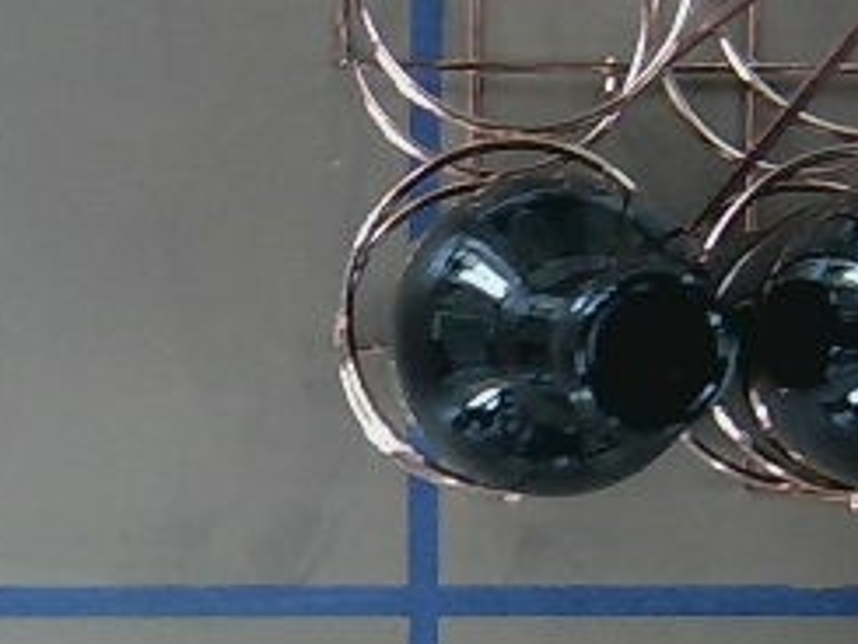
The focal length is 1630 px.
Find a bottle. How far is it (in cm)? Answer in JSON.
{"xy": [604, 351], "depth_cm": 26.3}
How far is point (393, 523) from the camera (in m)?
0.515
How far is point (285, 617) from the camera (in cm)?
51.6
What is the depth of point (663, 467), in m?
0.514
